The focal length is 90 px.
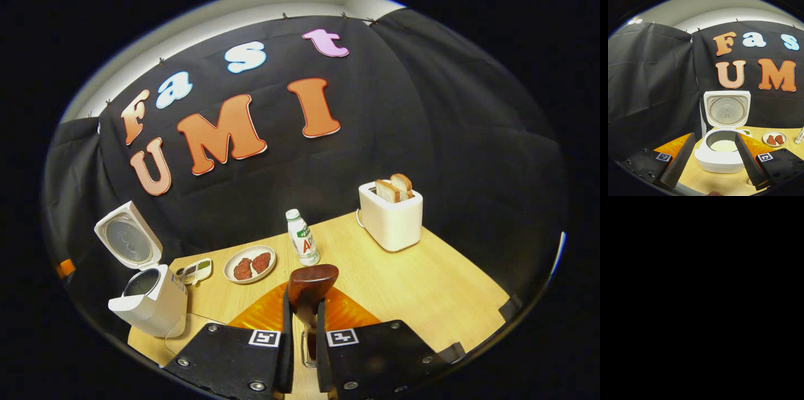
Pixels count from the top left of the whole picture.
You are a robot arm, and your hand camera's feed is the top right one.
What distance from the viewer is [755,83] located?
2.202 ft

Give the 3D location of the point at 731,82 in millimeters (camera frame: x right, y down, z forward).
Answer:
(253, -185, 842)

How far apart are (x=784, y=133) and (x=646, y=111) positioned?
3.732 feet

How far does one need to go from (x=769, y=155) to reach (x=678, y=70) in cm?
96.3

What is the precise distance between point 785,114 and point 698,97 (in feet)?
3.46

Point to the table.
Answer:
[714, 182]

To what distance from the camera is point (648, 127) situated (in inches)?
21.95

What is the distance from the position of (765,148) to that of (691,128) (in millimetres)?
1085

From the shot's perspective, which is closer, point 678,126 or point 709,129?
point 678,126

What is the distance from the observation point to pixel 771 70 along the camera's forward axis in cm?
54.1

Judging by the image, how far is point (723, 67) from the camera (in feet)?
2.83

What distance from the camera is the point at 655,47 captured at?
0.57 metres

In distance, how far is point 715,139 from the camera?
476mm

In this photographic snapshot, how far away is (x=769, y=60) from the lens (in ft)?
1.72

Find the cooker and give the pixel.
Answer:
[720, 156]

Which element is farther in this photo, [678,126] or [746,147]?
[678,126]

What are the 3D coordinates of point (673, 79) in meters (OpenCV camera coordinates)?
(-0.323, -0.203, 0.808)

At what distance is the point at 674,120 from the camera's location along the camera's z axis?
81.9cm

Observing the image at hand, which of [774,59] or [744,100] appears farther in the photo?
[774,59]
